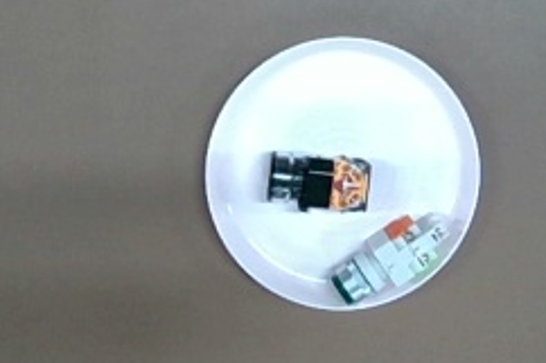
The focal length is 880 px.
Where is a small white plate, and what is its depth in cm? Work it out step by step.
Location: (337, 95)
Opposite edges: (206, 174), (479, 174)
Size in pixels = 479 - 206 = 273 px
Real size ≈ 18.4 cm
Distance from the camera = focal length * real size / size in pixels = 880 * 18.4 / 273 = 59.3 cm
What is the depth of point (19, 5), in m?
0.585
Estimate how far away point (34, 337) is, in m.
0.603
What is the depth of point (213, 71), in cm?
59.4
